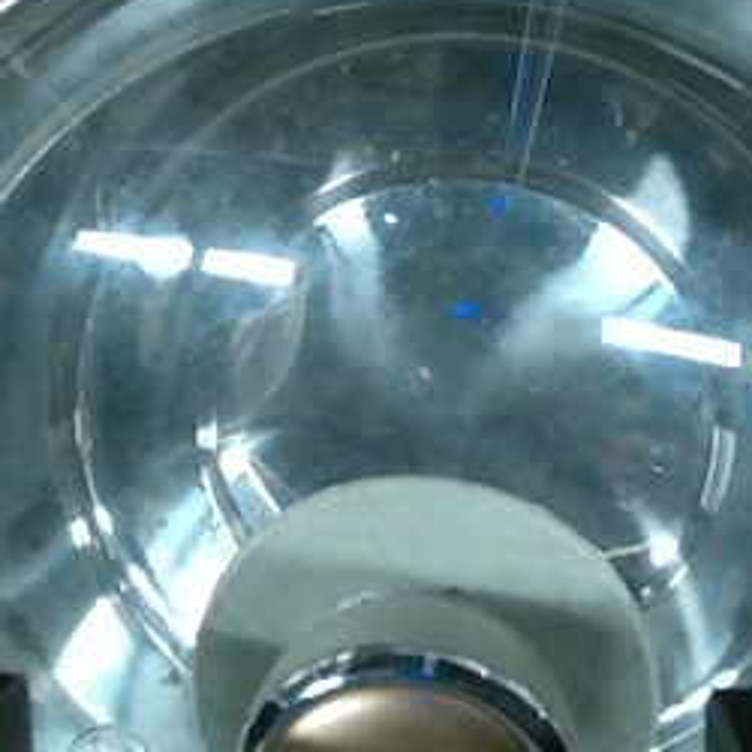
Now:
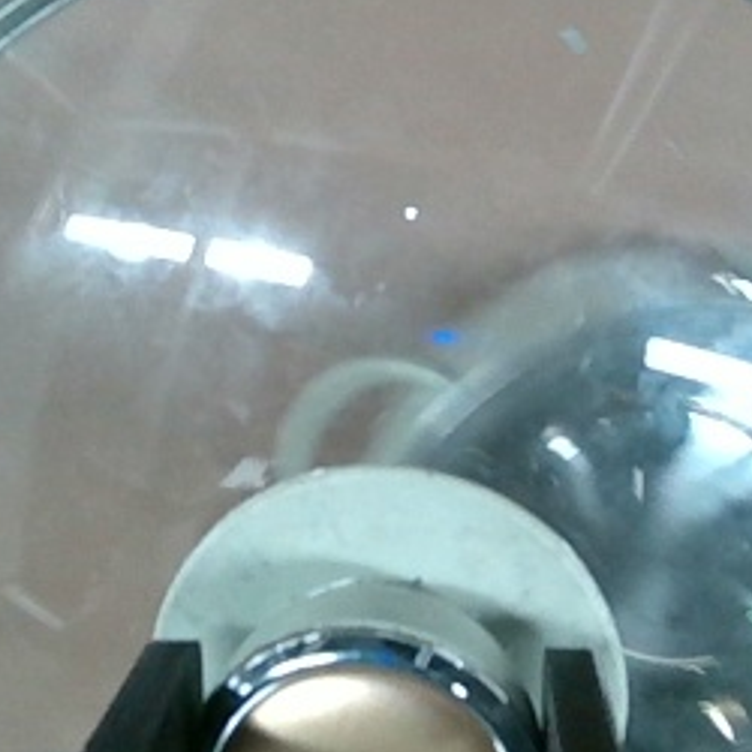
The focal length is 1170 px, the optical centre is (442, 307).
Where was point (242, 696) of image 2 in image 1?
moved
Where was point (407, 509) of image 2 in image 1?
moved
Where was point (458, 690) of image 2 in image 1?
moved
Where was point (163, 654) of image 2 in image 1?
on the gripper
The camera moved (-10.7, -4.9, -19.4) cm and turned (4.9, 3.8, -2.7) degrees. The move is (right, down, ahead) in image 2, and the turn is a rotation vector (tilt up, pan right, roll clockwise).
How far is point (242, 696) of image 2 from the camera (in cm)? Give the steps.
Same point in image 1: it moved, so can't triangulate
Estimated depth ≈ 14.0 cm
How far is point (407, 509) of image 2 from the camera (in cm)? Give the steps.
Same point in image 1: it moved, so can't triangulate
Estimated depth ≈ 15.9 cm
